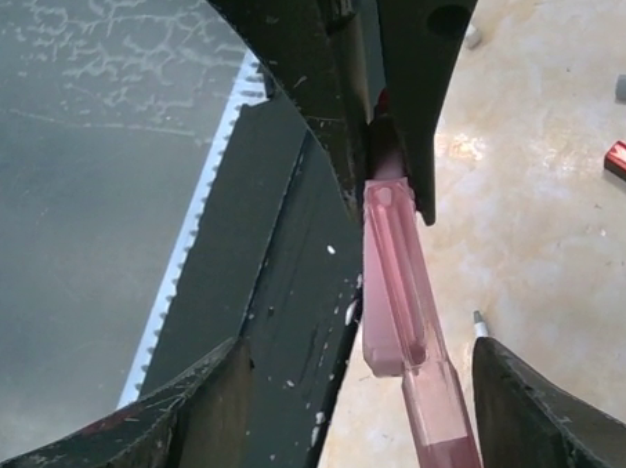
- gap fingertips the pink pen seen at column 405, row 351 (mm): 19
